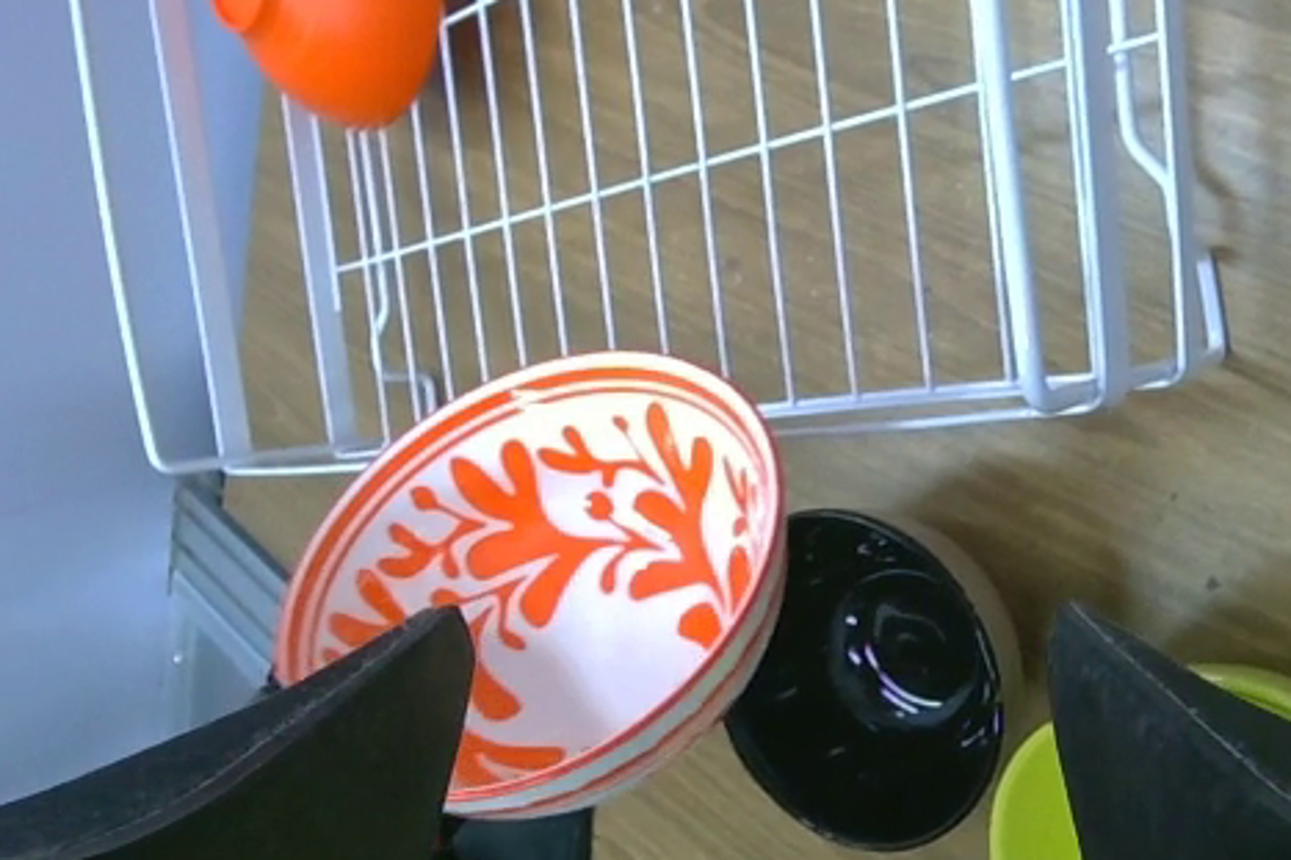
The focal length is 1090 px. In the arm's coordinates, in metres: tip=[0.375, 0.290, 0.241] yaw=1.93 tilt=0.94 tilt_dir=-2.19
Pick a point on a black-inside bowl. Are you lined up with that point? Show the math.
Black-inside bowl: pixel (874, 676)
Going straight down, the gripper lands at: (1226, 466)
Gap right in the picture ≈ -0.114 m
Gap up in the picture ≈ -0.081 m
Picture right, in the arm's axes = (cos(yaw), sin(yaw)) = (cos(1.93), sin(1.93)) = (-0.352, 0.936)
Picture up, in the arm's axes = (-sin(yaw), cos(yaw)) = (-0.936, -0.352)
Move = gap right · picture right + gap up · picture up = -0.114 · (-0.352, 0.936) + (-0.081) · (-0.936, -0.352) = (0.116, -0.078) m
Goal = tip + move = (0.375, 0.290) + (0.116, -0.078) = (0.491, 0.212) m
Distance to move = √(0.116² + (-0.078)²) = 0.140 m
Lined up (within 0.02 m)? 0.140 ≥ 0.02, so no
